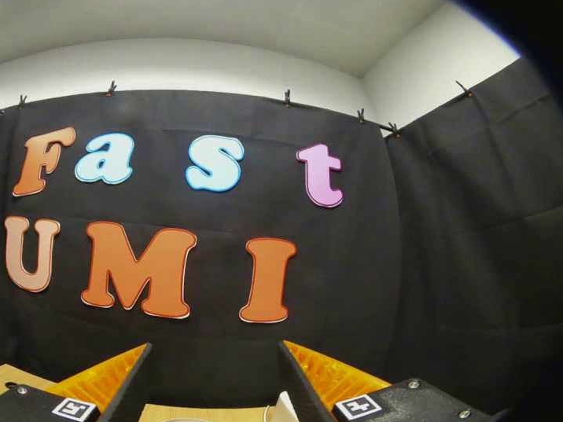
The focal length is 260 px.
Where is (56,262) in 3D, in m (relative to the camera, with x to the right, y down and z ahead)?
(-0.708, 0.177, 0.552)

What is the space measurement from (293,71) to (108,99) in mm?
1772

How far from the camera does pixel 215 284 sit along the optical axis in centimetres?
71.8

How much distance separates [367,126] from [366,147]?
6.83 inches

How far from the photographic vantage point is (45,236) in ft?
1.804

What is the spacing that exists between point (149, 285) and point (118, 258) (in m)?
0.137

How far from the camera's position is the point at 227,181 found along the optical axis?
0.834m

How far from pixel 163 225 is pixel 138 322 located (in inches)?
14.28

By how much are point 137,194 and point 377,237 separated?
0.901 meters

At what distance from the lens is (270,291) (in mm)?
769

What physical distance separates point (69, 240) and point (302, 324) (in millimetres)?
842

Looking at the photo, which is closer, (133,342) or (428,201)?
(133,342)

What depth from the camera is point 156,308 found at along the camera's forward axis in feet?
2.090

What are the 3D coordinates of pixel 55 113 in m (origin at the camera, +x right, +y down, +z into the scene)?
(-0.885, -0.516, 0.662)

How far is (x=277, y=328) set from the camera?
740mm

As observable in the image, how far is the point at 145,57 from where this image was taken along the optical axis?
1.466 metres

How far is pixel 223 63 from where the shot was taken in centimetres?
174.5

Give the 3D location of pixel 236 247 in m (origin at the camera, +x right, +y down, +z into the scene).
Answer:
(-0.140, 0.131, 0.774)

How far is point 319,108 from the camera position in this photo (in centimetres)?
111.6

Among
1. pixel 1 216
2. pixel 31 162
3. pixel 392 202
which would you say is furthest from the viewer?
pixel 392 202

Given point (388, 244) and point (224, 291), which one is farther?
point (388, 244)

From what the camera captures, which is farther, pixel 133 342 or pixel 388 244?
pixel 388 244

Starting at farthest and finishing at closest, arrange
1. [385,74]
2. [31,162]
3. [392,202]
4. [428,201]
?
1. [385,74]
2. [392,202]
3. [428,201]
4. [31,162]
